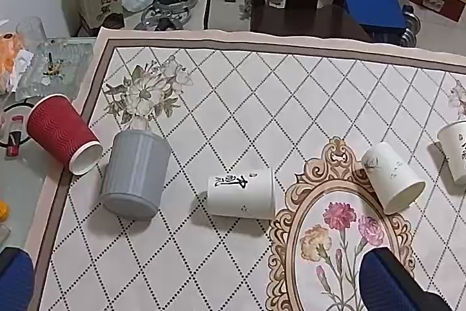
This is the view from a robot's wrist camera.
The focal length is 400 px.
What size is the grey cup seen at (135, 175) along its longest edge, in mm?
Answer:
119 millimeters
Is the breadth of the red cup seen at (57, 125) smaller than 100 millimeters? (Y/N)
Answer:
Y
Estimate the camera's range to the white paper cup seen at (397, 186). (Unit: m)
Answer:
0.478 meters
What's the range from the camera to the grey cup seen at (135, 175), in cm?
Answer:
50.2 centimeters
